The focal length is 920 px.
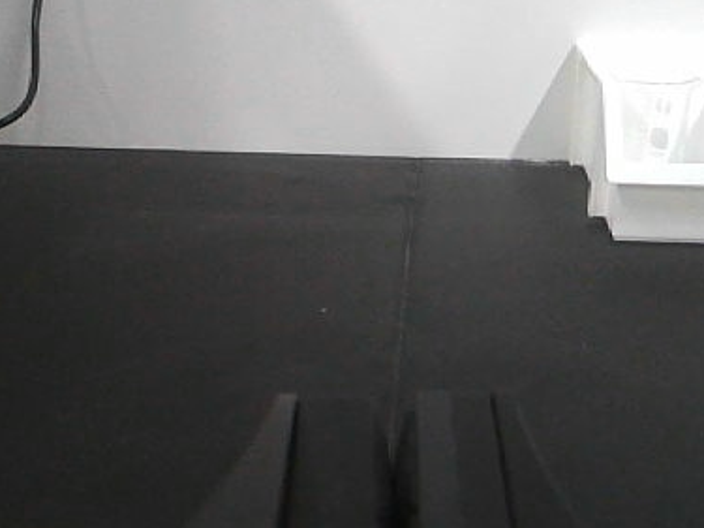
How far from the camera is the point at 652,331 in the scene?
552mm

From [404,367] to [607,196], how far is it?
0.26 metres

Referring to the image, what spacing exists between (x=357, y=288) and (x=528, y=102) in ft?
1.11

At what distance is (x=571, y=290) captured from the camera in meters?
0.61

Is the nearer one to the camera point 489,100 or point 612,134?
point 612,134

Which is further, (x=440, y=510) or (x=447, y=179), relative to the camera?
(x=447, y=179)

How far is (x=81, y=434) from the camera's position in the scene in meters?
0.46

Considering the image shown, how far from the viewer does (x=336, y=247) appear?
2.209 ft

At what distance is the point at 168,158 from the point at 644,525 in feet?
1.99

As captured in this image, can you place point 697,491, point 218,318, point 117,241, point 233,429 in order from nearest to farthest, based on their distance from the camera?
point 697,491, point 233,429, point 218,318, point 117,241

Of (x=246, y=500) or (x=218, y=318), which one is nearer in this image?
(x=246, y=500)

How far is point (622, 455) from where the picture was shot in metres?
0.44

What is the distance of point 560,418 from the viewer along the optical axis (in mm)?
469

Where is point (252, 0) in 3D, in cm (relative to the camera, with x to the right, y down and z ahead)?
(-9.1, -24.1, 84.3)

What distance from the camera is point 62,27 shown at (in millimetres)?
866

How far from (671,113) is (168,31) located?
0.47 metres

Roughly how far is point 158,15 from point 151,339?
0.42 m

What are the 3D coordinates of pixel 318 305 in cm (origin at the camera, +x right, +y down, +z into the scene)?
(-2.1, 2.6, 58.7)

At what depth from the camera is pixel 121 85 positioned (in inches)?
34.81

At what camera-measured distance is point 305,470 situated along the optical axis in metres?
0.10

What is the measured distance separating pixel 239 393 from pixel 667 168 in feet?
1.13

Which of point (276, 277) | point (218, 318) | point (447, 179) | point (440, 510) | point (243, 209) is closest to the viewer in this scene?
point (440, 510)

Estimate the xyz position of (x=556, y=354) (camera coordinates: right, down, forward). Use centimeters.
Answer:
(11.7, 5.2, 52.8)
